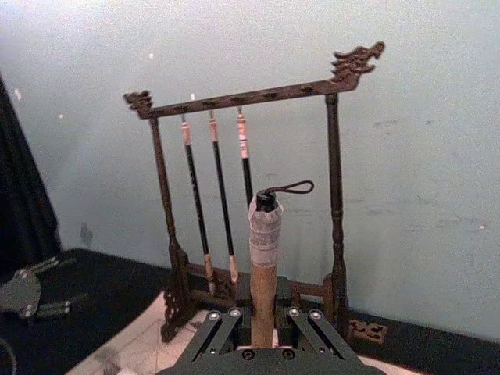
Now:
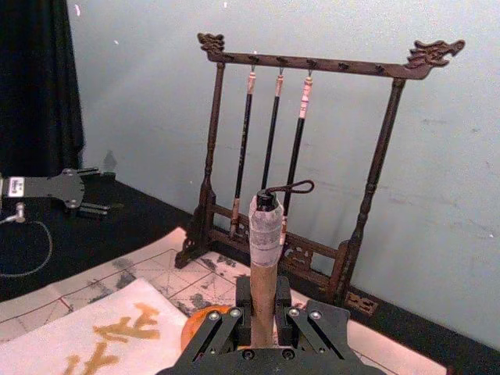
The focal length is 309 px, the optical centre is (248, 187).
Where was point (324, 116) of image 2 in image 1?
[276, 142]
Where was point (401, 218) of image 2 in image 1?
[384, 229]
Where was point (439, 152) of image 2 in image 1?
[401, 153]
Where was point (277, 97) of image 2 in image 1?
[215, 141]
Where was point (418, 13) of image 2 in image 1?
[336, 19]
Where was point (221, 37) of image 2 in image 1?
[146, 93]
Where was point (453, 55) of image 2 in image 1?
[376, 58]
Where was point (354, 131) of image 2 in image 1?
[310, 151]
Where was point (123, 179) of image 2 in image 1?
[103, 249]
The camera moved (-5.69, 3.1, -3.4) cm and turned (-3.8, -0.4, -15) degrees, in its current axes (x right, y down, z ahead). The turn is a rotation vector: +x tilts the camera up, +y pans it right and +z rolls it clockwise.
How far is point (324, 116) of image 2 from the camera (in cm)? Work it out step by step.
In image 1: (276, 142)
Lens distortion: small
Without the rotation = (276, 142) rotated by (3.8, 0.4, 15) degrees = (292, 130)
Disparity in x = 292 − 324 = -32 px
Pixels from centre = 292 − 248 = 44 px
Depth = (focal length × move right − pixels from centre × move ahead) ÷ disparity = (309 × (-5.69) − 44 × (-3.4)) ÷ (-32) = (-1758.21 − (-149.6)) ÷ (-32) = -1608.61 ÷ (-32) = 50.3 cm
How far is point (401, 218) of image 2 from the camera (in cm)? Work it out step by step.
In image 1: (384, 229)
Lens distortion: small
Without the rotation = (384, 229) rotated by (3.8, 0.4, 15) degrees = (372, 242)
Disparity in x = 372 − 401 = -29 px
Pixels from centre = 372 − 248 = 124 px
Depth = (focal length × move right − pixels from centre × move ahead) ÷ disparity = (309 × (-5.69) − 124 × (-3.4)) ÷ (-29) = (-1758.21 − (-421.6)) ÷ (-29) = -1336.61 ÷ (-29) = 46.1 cm
